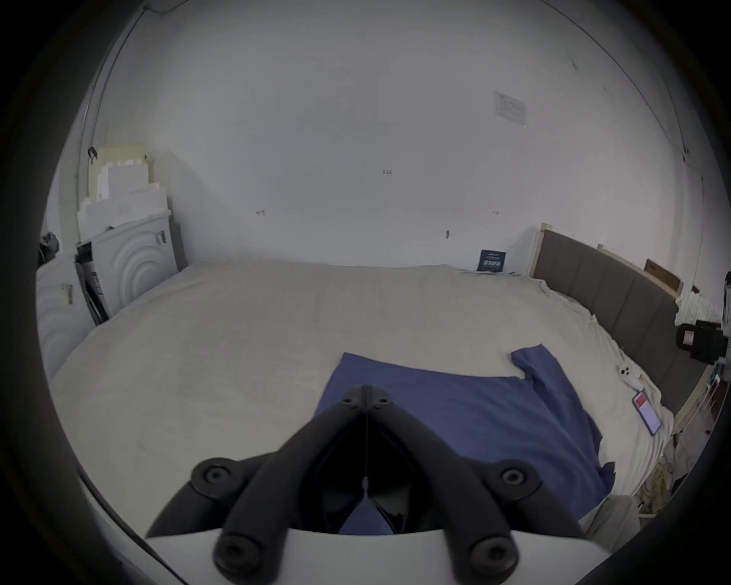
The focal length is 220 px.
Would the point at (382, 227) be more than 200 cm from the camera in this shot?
no

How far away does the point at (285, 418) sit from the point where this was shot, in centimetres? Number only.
32.3

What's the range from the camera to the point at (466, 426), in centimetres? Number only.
31.9

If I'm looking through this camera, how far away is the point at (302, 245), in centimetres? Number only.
108.5

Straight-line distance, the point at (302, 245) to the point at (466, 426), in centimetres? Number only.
104.8

